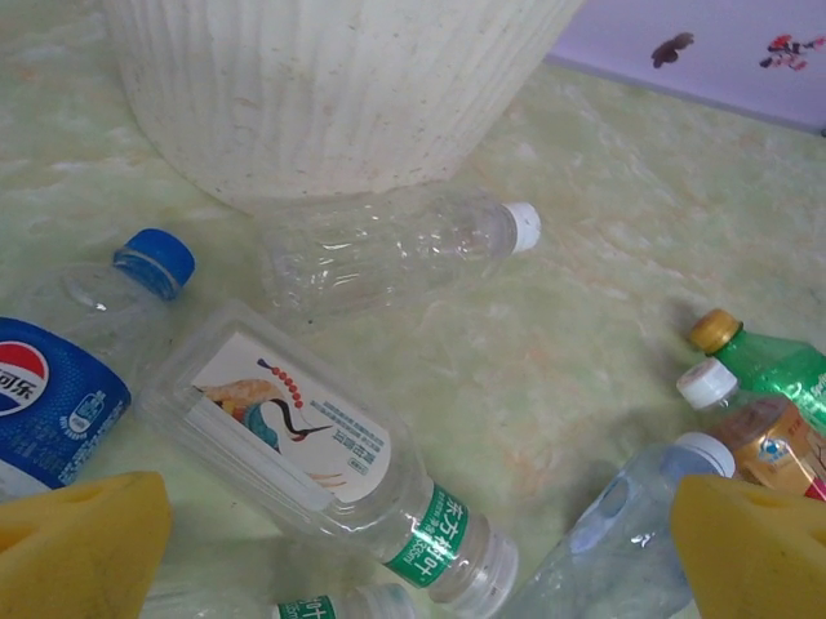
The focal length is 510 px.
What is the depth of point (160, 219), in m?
0.266
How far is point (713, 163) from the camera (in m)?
0.488
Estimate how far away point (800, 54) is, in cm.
53.6
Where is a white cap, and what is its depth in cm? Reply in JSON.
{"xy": [525, 218], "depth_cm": 29.4}
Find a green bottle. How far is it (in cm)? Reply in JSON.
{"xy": [767, 364], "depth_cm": 32.6}
